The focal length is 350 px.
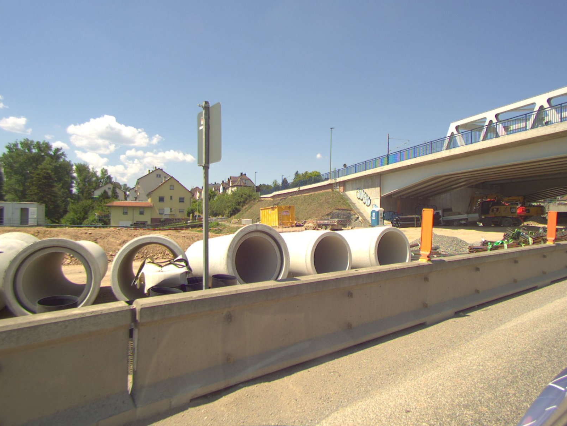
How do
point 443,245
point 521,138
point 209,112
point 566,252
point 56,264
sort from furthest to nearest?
point 521,138 > point 443,245 > point 566,252 > point 56,264 > point 209,112

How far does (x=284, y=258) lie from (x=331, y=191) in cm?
4502

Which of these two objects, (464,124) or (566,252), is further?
(464,124)

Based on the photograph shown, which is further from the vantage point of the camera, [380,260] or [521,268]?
[380,260]

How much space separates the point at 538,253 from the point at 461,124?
5541 centimetres

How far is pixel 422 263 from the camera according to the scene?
40.3 feet

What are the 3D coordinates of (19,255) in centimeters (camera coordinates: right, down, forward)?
(-406, 63, 536)

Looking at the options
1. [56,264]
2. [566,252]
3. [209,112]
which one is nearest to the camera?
[209,112]

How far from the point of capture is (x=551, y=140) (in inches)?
1040

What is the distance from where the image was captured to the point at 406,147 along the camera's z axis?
39730mm

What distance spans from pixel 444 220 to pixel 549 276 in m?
39.3

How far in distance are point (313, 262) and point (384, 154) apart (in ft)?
125

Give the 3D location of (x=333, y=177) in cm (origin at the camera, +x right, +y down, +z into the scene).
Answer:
(794, -536, 5534)

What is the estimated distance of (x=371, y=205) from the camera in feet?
156

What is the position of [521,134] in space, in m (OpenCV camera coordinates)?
(18.10, -5.75, 27.01)

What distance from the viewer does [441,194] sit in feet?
173

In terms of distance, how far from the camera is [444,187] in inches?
1816

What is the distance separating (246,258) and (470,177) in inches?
1647

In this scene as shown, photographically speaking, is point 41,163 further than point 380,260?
Yes

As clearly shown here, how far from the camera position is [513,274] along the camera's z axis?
21.2 feet

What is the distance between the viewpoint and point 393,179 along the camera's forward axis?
44131 mm

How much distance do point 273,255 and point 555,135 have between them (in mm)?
28172

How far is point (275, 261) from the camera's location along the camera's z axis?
692cm
